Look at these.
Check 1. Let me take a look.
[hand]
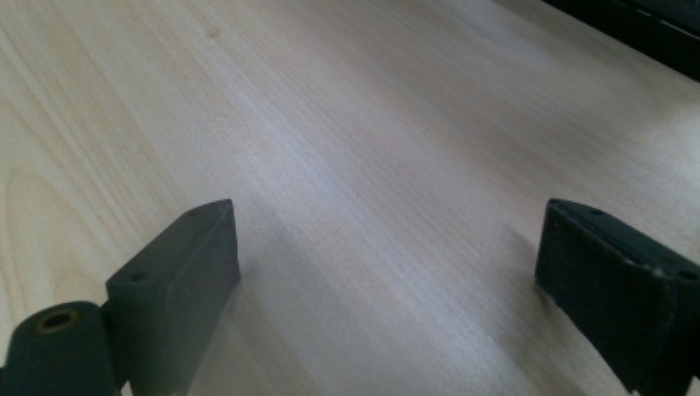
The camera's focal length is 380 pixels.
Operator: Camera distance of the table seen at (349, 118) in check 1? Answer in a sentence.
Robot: Its depth is about 12.8 centimeters.
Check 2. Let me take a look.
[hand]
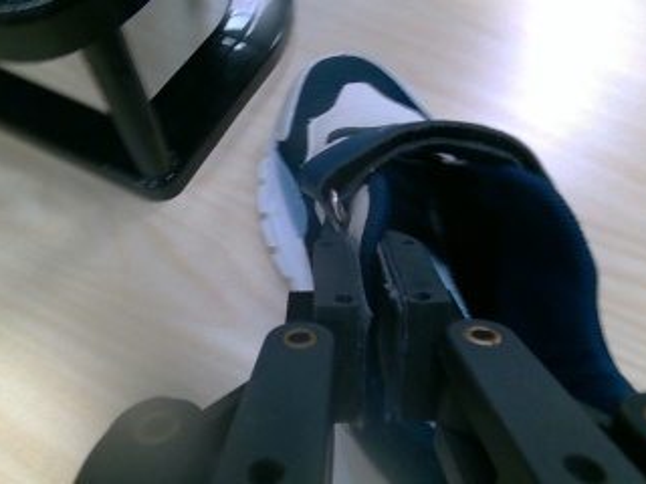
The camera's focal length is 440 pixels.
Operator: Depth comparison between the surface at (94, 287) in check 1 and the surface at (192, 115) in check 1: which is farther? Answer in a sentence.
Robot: That's the surface at (192, 115) in check 1.
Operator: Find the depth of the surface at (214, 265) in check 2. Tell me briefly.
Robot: Around 19.9 centimeters.
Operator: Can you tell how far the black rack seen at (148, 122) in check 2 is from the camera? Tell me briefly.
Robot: Looks like 17.7 centimeters.
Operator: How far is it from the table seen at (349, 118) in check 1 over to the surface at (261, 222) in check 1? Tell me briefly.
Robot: Around 4.6 centimeters.
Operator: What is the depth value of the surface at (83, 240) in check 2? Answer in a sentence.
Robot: The depth is 20.1 centimeters.
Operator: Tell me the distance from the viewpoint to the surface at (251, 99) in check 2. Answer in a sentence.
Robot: It's about 24.4 centimeters away.
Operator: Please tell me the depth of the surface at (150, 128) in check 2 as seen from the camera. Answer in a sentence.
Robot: It's roughly 17.9 centimeters from the lens.
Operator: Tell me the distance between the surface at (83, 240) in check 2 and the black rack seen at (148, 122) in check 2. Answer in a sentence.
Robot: I get 6.6 centimeters.
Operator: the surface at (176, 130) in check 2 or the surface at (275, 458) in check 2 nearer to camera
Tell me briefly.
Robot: Looks like the surface at (275, 458) in check 2.
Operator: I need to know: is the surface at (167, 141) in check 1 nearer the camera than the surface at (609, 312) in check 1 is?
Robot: no
